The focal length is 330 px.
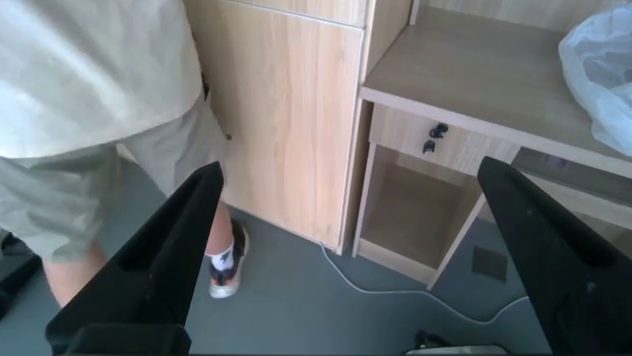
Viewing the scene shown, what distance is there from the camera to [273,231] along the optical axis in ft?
4.069

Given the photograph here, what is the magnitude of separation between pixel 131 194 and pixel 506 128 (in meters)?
1.288

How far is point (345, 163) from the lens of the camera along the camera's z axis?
2.752 feet

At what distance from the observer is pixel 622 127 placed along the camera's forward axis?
1.816 ft

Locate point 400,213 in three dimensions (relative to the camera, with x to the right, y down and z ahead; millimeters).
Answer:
(292, 121, 1160)

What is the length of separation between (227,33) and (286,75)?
0.157m

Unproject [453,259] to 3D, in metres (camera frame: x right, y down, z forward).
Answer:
(0.482, 0.287, 1.175)

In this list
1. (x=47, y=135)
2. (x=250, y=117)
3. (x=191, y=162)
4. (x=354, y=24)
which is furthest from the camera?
(x=250, y=117)

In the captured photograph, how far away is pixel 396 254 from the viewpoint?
3.512 feet

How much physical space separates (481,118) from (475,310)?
28.47 inches

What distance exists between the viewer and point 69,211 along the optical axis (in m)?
0.614

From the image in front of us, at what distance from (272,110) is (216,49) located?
0.610 ft

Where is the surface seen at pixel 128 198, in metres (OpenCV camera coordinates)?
(-0.724, 0.081, 1.302)

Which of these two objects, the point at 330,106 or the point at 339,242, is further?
the point at 339,242

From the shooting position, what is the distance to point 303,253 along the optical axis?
1.185 m

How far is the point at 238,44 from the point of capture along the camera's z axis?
74.8cm

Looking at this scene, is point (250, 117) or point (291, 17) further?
point (250, 117)

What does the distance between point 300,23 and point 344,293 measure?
2.686ft

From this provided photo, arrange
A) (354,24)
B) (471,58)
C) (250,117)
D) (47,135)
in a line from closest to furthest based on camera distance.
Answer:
(47,135), (354,24), (471,58), (250,117)

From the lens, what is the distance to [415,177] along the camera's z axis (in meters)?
1.260

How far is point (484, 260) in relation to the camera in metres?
1.168

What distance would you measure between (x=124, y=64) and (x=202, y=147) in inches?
10.15
